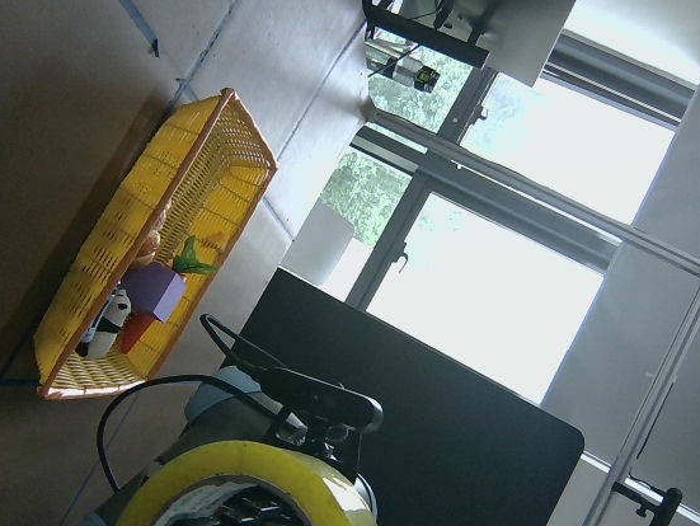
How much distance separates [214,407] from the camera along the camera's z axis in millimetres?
542

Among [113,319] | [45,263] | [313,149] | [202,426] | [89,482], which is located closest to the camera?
[202,426]

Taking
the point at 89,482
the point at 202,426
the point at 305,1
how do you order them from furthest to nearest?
1. the point at 89,482
2. the point at 305,1
3. the point at 202,426

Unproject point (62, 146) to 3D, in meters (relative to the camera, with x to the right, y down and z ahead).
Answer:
(-0.274, -0.111, 0.559)

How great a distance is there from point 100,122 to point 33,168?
0.088m

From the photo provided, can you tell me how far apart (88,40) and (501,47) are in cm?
107.3

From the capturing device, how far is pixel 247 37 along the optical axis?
78.5cm

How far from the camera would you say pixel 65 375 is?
683 mm

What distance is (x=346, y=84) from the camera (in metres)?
1.282

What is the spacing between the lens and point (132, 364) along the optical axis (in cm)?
87.0

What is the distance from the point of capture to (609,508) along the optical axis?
129.5 cm

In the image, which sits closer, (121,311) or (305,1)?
(121,311)

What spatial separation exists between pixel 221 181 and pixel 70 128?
0.353 metres

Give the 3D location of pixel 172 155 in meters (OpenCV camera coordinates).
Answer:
(-0.200, -0.121, 0.662)

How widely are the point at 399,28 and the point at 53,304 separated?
0.962m

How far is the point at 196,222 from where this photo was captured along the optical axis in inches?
35.11

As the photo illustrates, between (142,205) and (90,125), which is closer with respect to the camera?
(90,125)

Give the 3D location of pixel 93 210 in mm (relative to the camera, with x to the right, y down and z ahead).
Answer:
(-286, -59, 653)

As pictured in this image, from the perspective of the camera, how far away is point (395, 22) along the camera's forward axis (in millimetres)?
1299

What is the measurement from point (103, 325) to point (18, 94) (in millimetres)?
304

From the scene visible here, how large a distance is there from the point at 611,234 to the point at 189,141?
3.543ft

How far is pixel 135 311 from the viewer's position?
800 mm

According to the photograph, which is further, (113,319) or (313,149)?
(313,149)
